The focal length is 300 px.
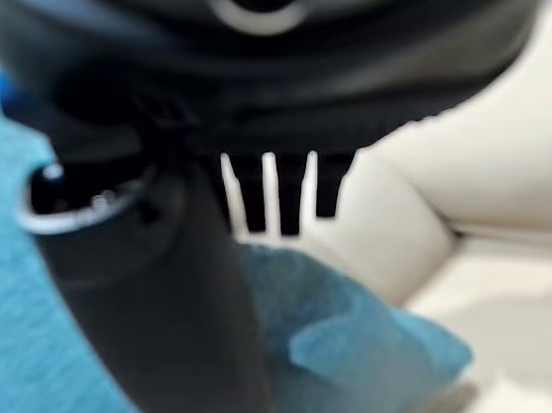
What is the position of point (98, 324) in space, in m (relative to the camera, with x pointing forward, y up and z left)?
(0.068, -0.026, 0.040)

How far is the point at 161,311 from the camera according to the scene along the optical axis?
6.9cm

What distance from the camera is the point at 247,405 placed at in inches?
3.47

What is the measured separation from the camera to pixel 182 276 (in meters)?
0.068

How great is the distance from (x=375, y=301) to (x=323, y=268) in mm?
35

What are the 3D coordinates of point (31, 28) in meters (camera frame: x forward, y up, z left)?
(0.048, 0.028, 0.038)

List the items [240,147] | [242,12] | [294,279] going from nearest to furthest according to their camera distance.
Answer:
[242,12] < [240,147] < [294,279]

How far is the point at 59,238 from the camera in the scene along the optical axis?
0.188 feet

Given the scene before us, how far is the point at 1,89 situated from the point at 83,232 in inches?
1.31

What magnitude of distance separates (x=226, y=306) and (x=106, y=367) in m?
0.032

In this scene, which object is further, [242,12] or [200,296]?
[200,296]

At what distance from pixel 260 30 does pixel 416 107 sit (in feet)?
0.117

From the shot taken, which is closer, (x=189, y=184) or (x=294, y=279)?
(x=189, y=184)

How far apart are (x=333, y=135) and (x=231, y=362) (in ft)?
0.213

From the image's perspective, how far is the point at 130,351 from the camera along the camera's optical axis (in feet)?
0.237

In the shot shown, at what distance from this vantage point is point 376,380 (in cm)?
13.1

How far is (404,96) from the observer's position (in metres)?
0.058

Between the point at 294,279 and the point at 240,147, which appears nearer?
the point at 240,147

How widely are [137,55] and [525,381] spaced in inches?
9.24

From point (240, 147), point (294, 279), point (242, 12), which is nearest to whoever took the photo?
point (242, 12)

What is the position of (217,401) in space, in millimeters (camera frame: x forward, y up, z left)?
(83, -54, 16)

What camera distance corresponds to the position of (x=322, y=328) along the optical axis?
0.118 metres

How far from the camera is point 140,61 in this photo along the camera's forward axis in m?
0.049
